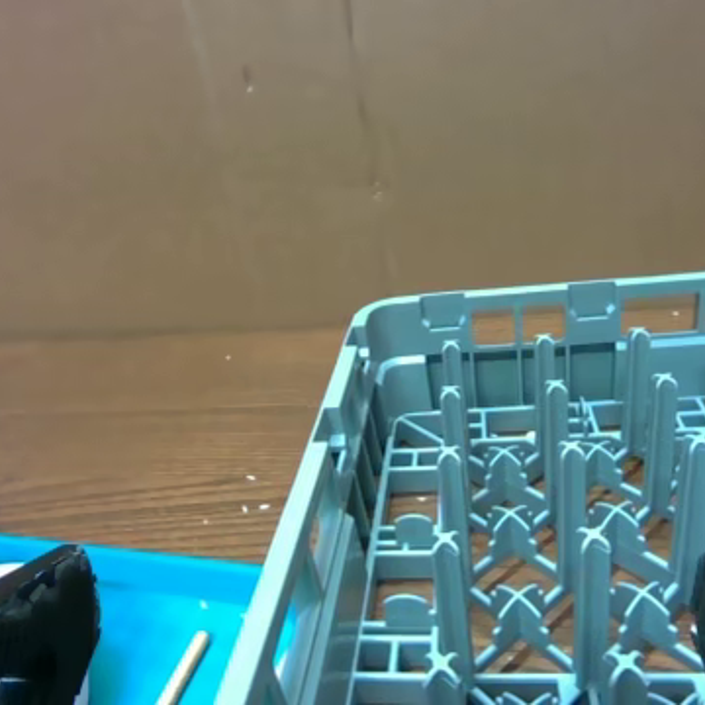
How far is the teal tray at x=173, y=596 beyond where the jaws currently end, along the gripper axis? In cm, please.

18.2 cm

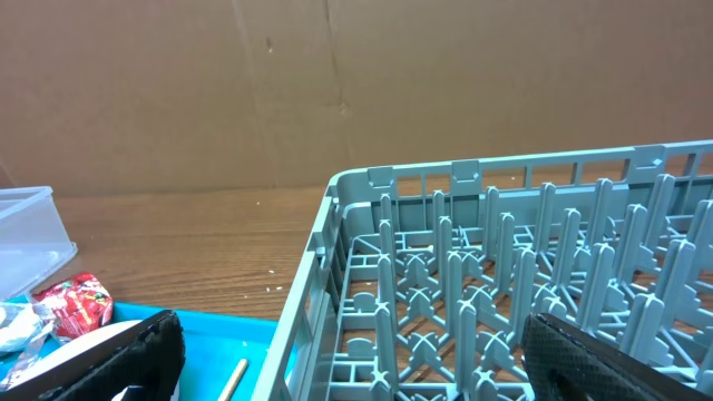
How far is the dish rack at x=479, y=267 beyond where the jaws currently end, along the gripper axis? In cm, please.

22.9 cm

